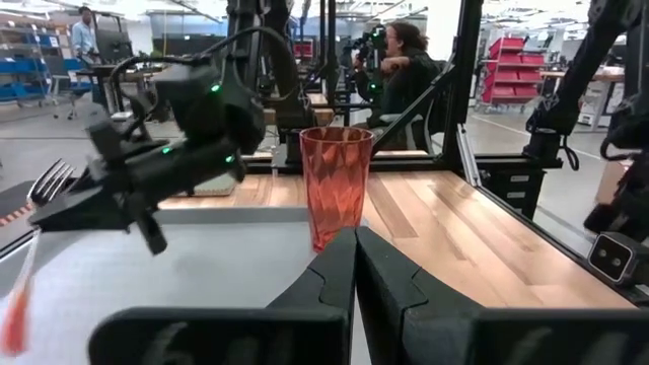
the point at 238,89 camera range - 410 millimetres.
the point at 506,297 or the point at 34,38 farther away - The point at 34,38.
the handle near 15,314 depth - 335 millimetres.
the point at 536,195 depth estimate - 743 millimetres.
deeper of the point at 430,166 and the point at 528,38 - The point at 528,38.
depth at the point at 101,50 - 4489 millimetres.
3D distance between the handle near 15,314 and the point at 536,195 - 904 millimetres.
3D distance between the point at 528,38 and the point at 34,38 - 6897 millimetres.
